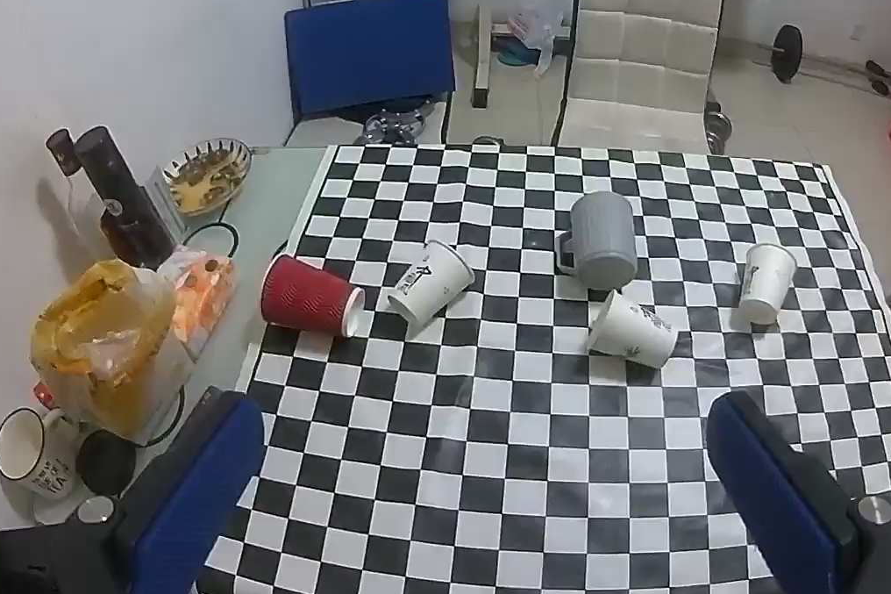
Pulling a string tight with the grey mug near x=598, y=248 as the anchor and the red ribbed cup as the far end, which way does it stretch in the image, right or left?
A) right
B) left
B
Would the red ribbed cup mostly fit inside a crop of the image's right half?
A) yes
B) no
B
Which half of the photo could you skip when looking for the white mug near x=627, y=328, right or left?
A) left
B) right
A
